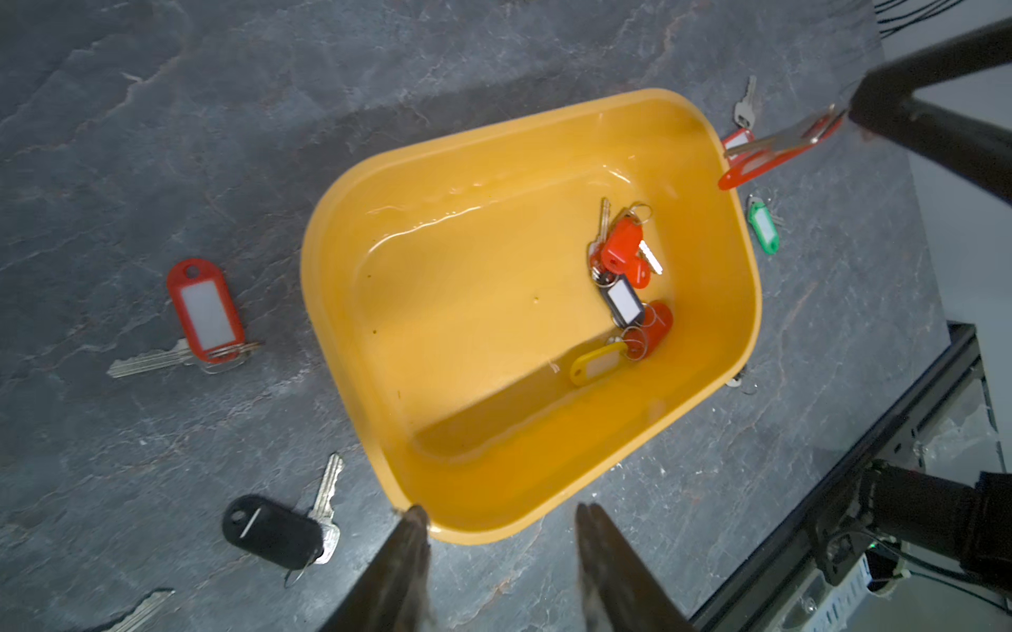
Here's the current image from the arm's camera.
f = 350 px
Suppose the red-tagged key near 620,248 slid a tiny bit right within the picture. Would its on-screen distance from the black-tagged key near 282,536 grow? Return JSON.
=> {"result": "yes"}
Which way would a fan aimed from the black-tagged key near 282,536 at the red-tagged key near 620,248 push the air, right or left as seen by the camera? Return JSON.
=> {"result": "right"}
